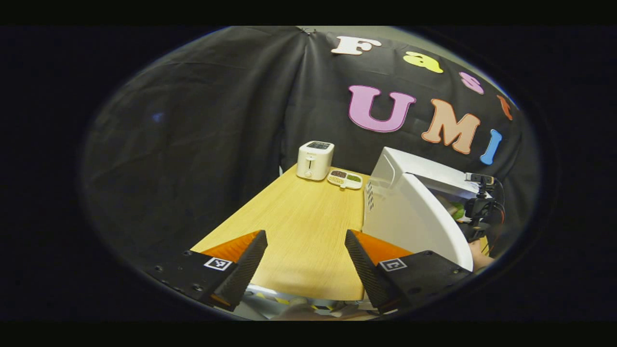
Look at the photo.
Of point (262, 152) and point (273, 254), the lower depth value goes to point (273, 254).
Along the optical axis, point (368, 107) lies beyond point (195, 114) by 231 millimeters.
Between point (205, 261) and point (323, 110), the object deeper in the scene is point (323, 110).
A straight line from point (368, 107) to point (378, 99) would be 71 millimeters long.
Seen from the camera, point (378, 99) lies at a depth of 581 millimeters.
